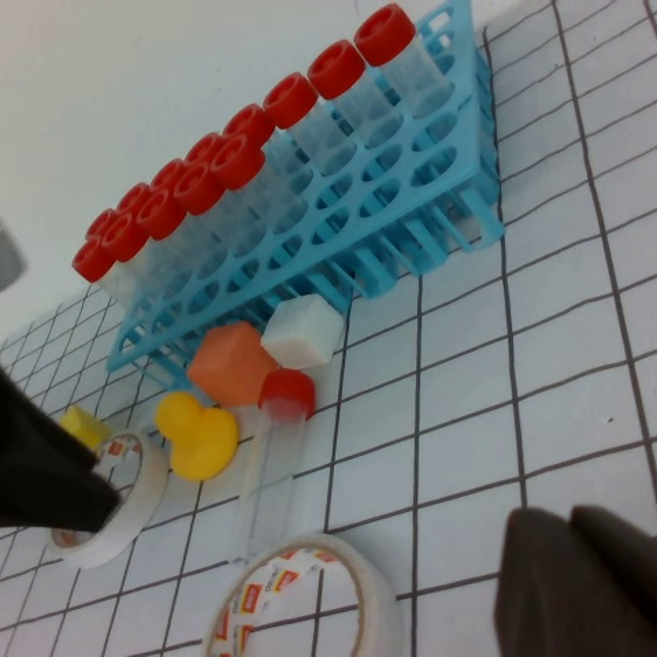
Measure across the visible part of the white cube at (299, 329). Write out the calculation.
True size ≈ 3.9 cm
Edge pixels: (271, 317), (337, 347)
Size in the image = sqrt((337 - 271)^2 + (347 - 317)^2) = 72 px
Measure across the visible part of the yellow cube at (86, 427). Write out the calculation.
True size ≈ 3.3 cm
Edge pixels: (66, 411), (103, 441)
Size in the image = sqrt((103 - 66)^2 + (441 - 411)^2) = 48 px
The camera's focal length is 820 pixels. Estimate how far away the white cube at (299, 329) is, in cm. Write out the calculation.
Distance = focal length * true size / size in the image = 820 * 3.9 / 72 = 44.4 cm
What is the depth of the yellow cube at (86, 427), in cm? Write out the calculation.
Distance = focal length * true size / size in the image = 820 * 3.3 / 48 = 56.4 cm
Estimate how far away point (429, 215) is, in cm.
40.7
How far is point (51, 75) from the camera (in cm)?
64.4
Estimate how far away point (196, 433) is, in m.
0.441
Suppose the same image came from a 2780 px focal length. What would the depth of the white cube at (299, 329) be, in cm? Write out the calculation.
Distance = focal length * true size / size in the image = 2780 * 3.9 / 72 = 150.6 cm
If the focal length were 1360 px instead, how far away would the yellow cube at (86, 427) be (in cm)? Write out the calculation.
Distance = focal length * true size / size in the image = 1360 * 3.3 / 48 = 93.5 cm
